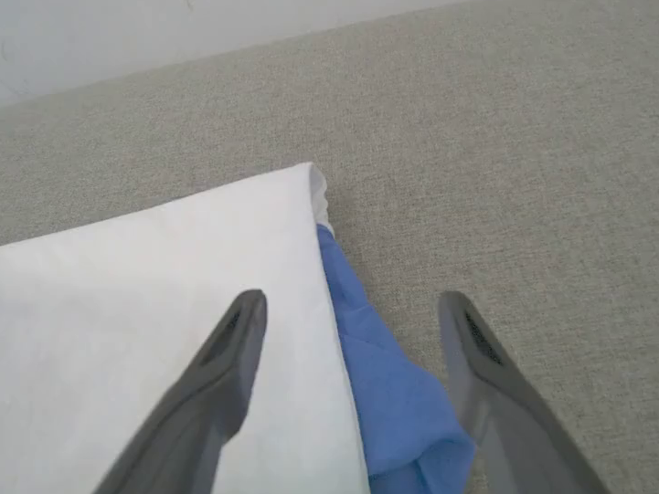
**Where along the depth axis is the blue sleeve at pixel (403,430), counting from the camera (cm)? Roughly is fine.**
16 centimeters or so.

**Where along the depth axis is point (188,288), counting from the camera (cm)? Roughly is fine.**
22 centimeters or so.

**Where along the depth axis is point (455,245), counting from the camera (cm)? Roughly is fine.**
21 centimeters or so.

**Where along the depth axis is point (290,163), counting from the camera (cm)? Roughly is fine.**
26 centimeters or so.

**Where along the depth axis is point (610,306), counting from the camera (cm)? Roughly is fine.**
17 centimeters or so.

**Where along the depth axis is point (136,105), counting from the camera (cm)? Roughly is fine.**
36 centimeters or so.

